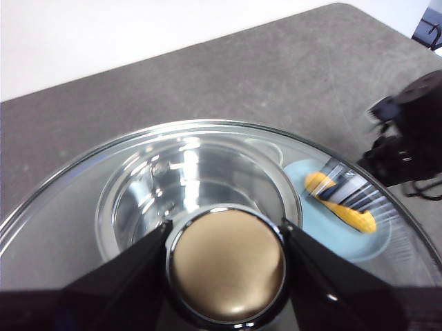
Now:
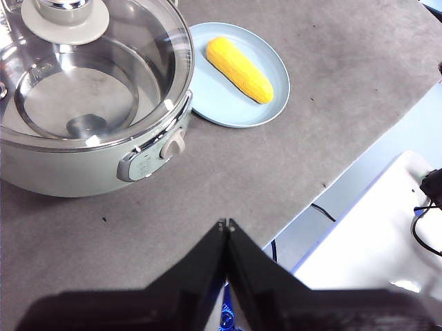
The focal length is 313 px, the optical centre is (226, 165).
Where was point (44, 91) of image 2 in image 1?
hidden
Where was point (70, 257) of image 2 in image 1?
out of view
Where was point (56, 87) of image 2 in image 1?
hidden
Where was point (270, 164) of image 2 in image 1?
hidden
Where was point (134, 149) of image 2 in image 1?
hidden
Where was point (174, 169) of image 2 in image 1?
hidden
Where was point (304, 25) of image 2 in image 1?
hidden
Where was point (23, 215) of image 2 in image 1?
out of view
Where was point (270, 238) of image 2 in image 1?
out of view
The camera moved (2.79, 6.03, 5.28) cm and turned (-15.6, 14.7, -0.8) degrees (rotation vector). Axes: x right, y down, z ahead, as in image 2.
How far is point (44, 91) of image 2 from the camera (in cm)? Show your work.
Same point in image 1: hidden, so can't triangulate
Estimated depth ≈ 38.9 cm
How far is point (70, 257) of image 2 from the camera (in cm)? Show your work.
Same point in image 1: out of view, so can't triangulate
Estimated depth ≈ 35.0 cm
